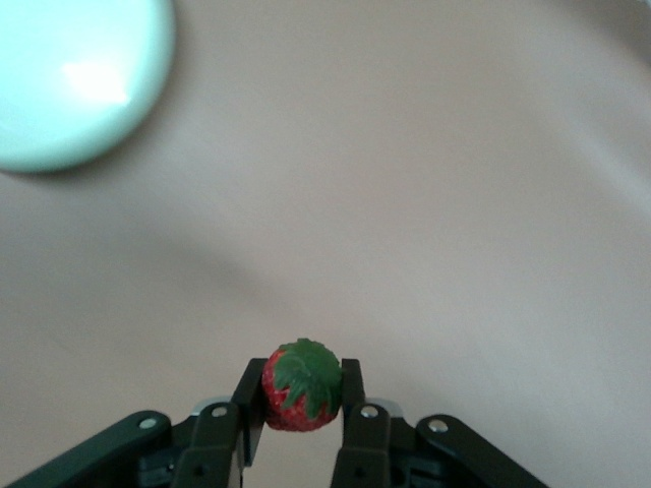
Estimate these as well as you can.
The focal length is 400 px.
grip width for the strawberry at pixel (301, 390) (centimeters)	2.7
